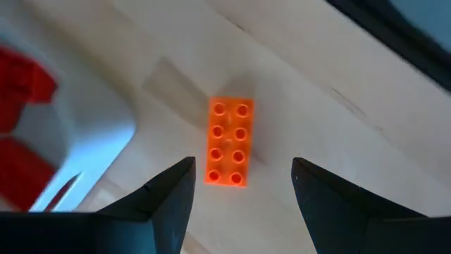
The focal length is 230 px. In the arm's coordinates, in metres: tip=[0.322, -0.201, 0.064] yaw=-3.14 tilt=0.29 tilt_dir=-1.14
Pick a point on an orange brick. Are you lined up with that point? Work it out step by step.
Orange brick: at (229, 142)
Where the gripper would land: (251, 149)
Gap right in the picture ≈ -0.016 m
Gap up in the picture ≈ 0.005 m
Picture right, in the arm's axes = (cos(yaw), sin(yaw)) = (cos(-3.14), sin(-3.14)) = (-1.000, -0.002)
Picture up, in the arm's axes = (-sin(yaw), cos(yaw)) = (0.002, -1.000)
Move = gap right * picture right + gap up * picture up = -0.016 * (-1.000, -0.002) + 0.005 * (0.002, -1.000) = (0.016, -0.005) m
Goal = tip + move = (0.322, -0.201) + (0.016, -0.005) = (0.338, -0.206) m
Distance to move = sqrt(0.016^2 + (-0.005)^2) = 0.017 m
Lined up (within 0.02 m)? 0.017 < 0.02, so yes
